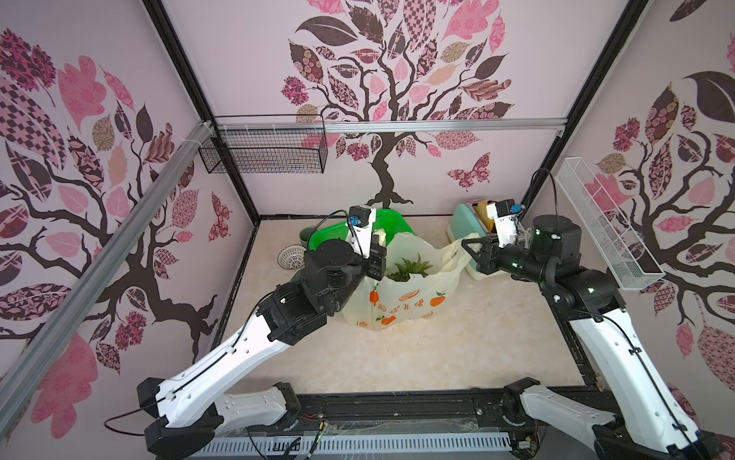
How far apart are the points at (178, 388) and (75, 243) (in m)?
0.38
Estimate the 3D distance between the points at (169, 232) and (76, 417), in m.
0.43
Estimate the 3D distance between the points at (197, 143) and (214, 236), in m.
0.32
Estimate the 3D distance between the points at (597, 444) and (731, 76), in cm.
72.1
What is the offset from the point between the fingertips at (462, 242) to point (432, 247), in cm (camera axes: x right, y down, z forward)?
-4.5, 1.4, 11.6
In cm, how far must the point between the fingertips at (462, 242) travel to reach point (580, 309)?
26.8
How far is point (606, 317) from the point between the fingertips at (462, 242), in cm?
29.6
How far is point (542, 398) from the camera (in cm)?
59.8
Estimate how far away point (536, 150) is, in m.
1.05
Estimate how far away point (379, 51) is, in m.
0.79
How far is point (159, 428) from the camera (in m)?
0.36
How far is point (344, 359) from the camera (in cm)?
85.7
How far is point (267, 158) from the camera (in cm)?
95.3
